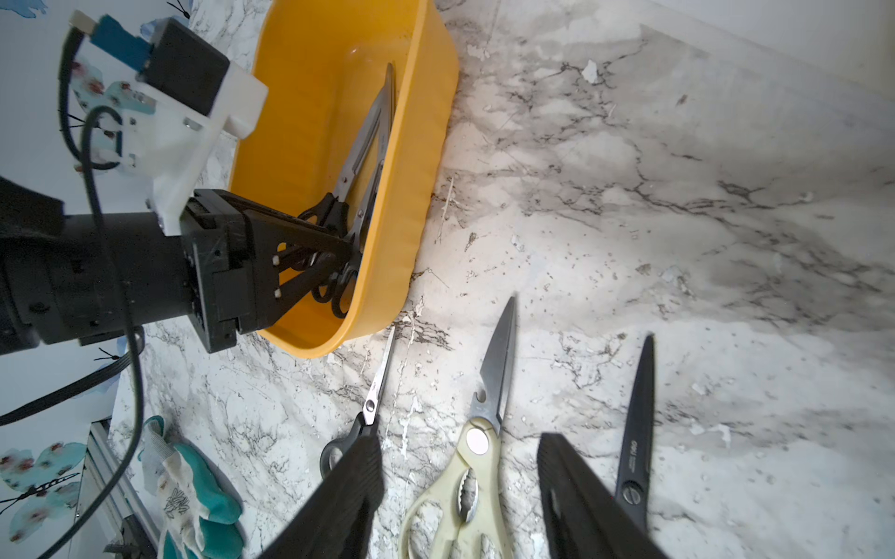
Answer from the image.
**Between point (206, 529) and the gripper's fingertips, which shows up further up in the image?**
In the image, the gripper's fingertips appear further up.

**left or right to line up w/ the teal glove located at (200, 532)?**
Left, as far as I can tell.

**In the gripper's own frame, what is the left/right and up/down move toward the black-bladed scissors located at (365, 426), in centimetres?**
The sideways and vertical offset from the gripper's axis to the black-bladed scissors located at (365, 426) is 6.9 cm left and 12.5 cm down.

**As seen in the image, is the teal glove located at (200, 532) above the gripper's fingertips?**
No.

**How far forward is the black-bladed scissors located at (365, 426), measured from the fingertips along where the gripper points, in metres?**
About 0.113 m, forward only.

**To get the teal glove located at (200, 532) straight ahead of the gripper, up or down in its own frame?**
To aim directly at the teal glove located at (200, 532), the end effector must shift, in its own frame, down.

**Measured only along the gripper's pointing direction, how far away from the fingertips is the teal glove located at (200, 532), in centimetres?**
11.2 cm or so.

